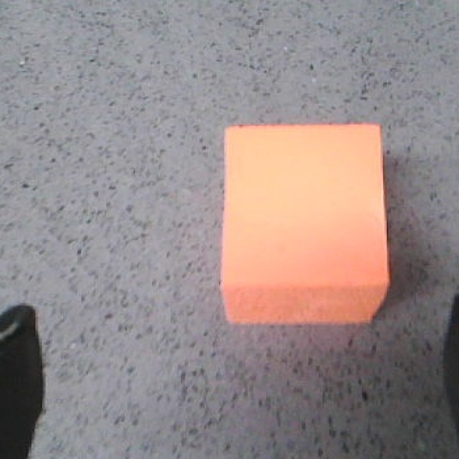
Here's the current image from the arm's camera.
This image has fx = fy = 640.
Question: Along the approach direction, how far must the gripper still advance to reach the orange cube at column 304, row 240 in centimeters? Tell me briefly.
Answer: Approx. 10.6 centimeters.

Question: does the gripper's pointing line pass within 2 centimeters of the orange cube at column 304, row 240
(Y/N)
Answer: N

